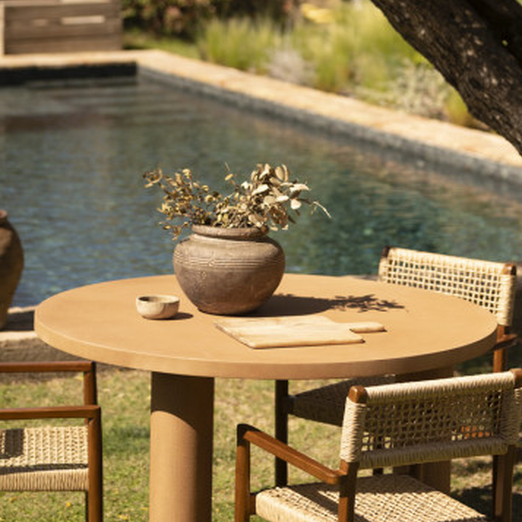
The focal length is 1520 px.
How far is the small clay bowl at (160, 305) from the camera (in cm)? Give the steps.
Edge pixels: (135, 307), (180, 307)
True span ~ 13.5 cm
Span in pixels = 180 - 135 = 45 px
Depth = focal length * true span / span in pixels = 1520 * 13.5 / 45 = 456.0 cm
